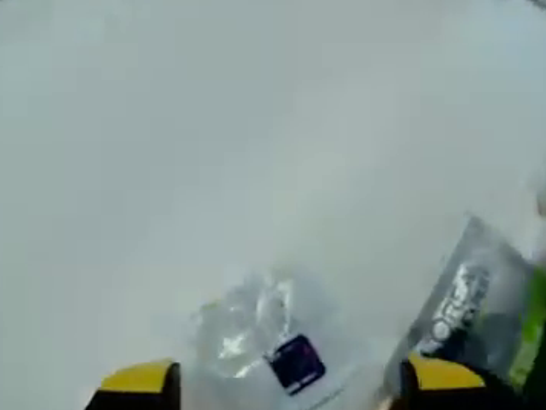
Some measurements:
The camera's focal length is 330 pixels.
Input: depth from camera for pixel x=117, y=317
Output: Somewhere near 13.7cm.
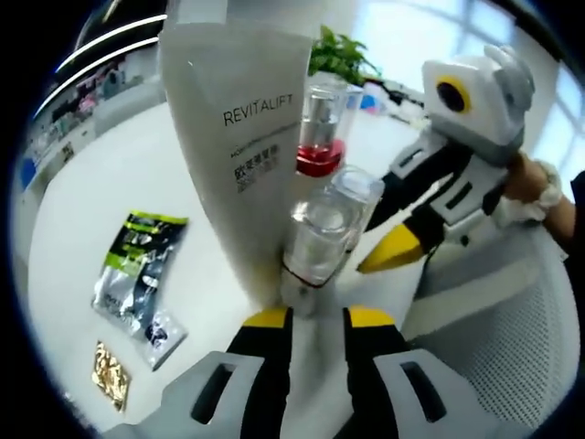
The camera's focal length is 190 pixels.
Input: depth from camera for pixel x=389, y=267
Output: Somewhere near 11.8cm.
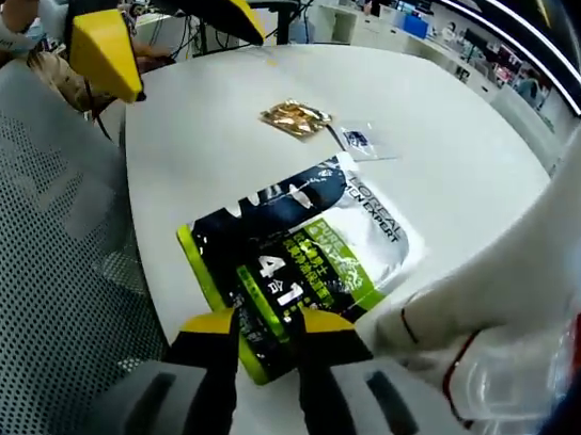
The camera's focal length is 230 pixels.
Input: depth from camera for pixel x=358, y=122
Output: Somewhere near 24.5cm.
